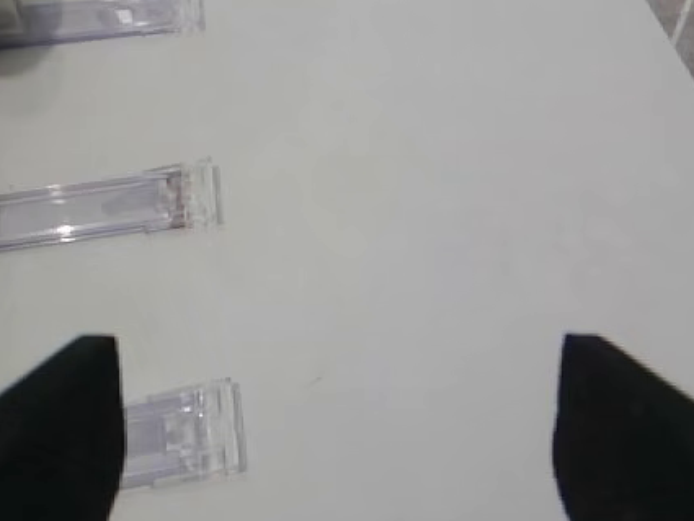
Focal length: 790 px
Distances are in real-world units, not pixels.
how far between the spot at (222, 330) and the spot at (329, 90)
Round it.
Roughly 16cm

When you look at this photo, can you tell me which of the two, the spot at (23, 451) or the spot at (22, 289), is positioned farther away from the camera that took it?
The spot at (22, 289)

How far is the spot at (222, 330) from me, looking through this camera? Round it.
Roughly 36cm

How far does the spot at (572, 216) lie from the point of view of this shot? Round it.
Roughly 40cm

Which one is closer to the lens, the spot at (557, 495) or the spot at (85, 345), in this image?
The spot at (85, 345)

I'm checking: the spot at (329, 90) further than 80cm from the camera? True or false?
False

